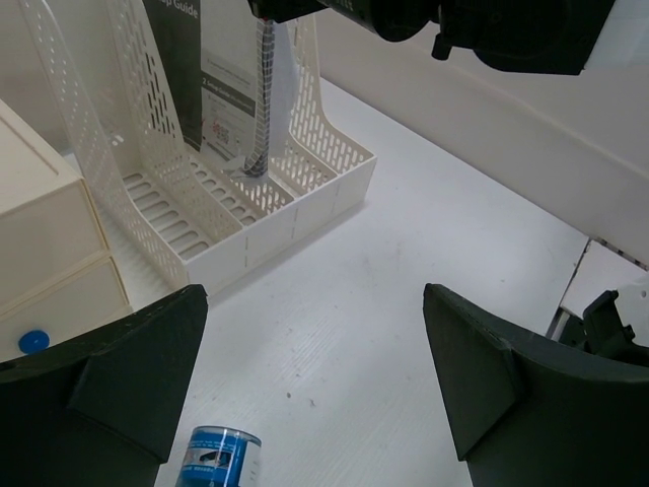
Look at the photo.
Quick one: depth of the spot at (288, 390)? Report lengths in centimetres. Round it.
approximately 43 centimetres

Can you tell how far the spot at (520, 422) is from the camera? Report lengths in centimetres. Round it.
approximately 7 centimetres

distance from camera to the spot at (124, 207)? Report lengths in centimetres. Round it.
approximately 47 centimetres

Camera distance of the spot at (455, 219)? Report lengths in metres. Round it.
approximately 0.66 metres

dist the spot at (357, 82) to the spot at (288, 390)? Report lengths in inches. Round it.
approximately 26 inches

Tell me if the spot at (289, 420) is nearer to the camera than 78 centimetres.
yes

